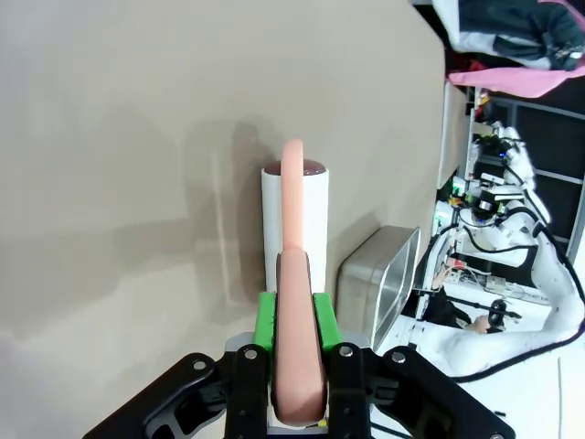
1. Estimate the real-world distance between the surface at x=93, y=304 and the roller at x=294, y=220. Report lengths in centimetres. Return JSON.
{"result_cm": 11.1}
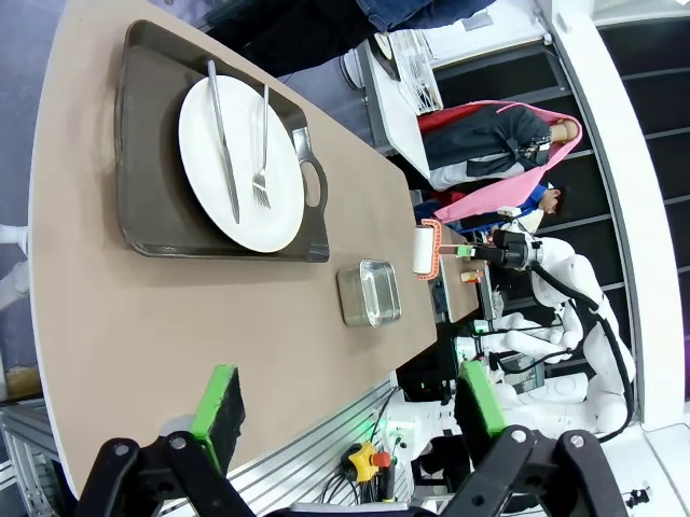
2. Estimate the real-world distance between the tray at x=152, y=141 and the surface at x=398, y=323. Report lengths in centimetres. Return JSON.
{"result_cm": 72.6}
